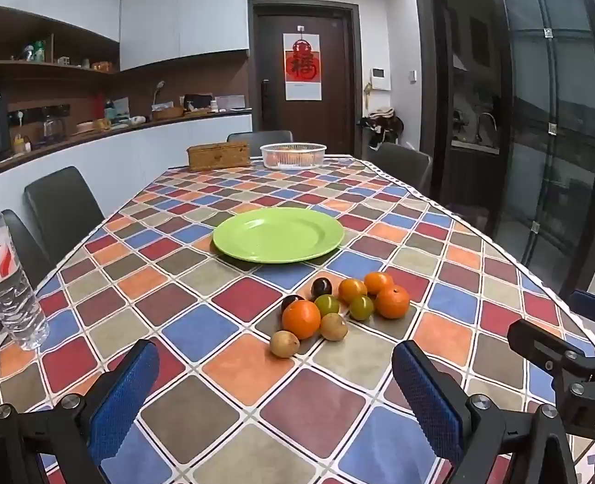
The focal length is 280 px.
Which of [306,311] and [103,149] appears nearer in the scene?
[306,311]

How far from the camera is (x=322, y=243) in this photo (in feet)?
1.488

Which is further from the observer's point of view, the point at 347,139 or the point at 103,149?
the point at 347,139

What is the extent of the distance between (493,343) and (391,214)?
40.2cm

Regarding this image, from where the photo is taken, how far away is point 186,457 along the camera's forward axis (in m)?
0.158

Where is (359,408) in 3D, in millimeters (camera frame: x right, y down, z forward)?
(55, 139, 207)

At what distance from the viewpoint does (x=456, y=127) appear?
2137 mm

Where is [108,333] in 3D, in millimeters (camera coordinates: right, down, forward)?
(-226, 108, 274)

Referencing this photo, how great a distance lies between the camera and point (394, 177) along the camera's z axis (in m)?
0.942

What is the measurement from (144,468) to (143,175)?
89.46 inches

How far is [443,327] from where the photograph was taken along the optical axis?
0.962 feet

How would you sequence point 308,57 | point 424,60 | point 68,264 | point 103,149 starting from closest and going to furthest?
point 68,264, point 103,149, point 424,60, point 308,57

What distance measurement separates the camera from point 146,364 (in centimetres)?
9.0

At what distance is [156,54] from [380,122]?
1885 millimetres

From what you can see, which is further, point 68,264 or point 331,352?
point 68,264

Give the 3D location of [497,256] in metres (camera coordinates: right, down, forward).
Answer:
(0.388, 0.020, 0.448)

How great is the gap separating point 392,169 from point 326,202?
0.442m

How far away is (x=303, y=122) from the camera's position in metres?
2.529

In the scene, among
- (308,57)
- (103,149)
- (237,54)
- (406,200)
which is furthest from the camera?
(308,57)

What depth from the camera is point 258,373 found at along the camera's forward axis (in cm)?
24.1

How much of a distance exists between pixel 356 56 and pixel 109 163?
7.195 feet

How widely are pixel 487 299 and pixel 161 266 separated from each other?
19.74 inches

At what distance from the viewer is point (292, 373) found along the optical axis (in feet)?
0.796
